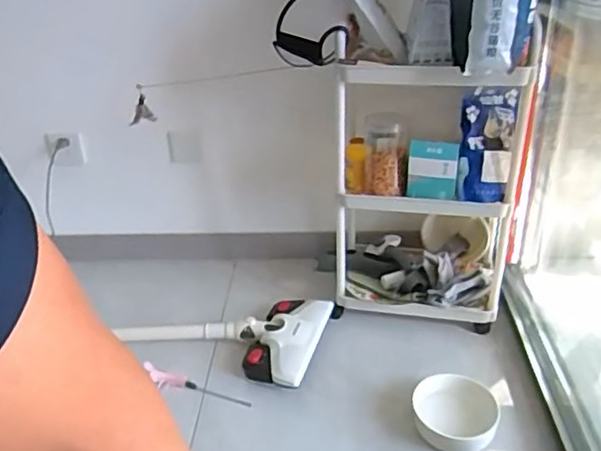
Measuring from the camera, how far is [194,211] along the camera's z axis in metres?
1.643

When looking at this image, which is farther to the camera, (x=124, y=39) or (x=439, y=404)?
(x=124, y=39)

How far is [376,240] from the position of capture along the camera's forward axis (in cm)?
155.7

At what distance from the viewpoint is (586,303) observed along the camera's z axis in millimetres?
1526

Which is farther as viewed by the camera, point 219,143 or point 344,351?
point 219,143

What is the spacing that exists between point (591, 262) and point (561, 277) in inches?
4.29

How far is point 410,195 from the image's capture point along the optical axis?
124.2 cm

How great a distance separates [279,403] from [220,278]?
20.35 inches

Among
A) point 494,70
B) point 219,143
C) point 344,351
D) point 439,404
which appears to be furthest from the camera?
point 219,143

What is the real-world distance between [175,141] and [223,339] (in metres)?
0.534

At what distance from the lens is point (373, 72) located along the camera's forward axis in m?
1.115

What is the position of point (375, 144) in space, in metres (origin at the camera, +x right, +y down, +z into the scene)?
(0.159, -0.174, 1.283)

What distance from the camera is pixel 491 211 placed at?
3.942ft

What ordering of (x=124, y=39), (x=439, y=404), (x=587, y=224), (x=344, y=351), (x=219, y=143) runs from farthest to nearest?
1. (x=124, y=39)
2. (x=587, y=224)
3. (x=219, y=143)
4. (x=344, y=351)
5. (x=439, y=404)

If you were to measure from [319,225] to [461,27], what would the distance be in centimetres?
70.7

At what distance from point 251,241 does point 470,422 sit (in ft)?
2.441

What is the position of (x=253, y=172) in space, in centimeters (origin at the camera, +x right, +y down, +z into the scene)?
(-12.5, -14.2, 157.5)

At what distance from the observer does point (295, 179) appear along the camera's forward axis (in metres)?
1.566

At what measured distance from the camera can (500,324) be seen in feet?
4.708

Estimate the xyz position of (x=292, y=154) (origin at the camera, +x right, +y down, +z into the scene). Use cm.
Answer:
(-2.2, -18.2, 152.5)

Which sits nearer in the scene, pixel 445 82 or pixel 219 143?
pixel 445 82

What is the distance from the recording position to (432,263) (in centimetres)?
139.0

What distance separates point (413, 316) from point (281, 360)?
1.160 feet
